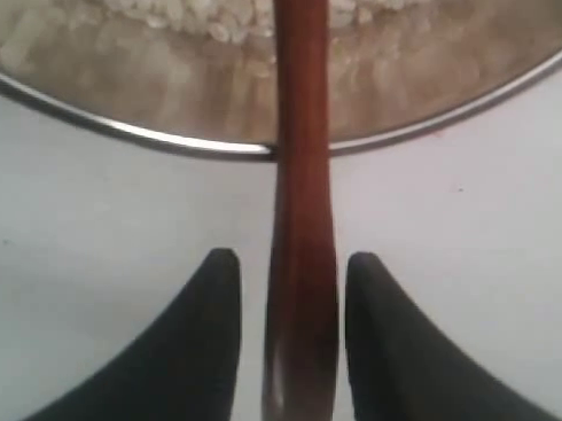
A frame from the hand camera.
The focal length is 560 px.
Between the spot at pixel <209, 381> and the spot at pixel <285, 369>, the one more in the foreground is the spot at pixel <209, 381>.
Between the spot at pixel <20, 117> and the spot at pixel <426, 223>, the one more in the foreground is the spot at pixel <20, 117>.
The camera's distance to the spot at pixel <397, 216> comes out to 22.0cm.
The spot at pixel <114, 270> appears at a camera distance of 21.2cm.
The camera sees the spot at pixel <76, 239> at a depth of 20.0cm.
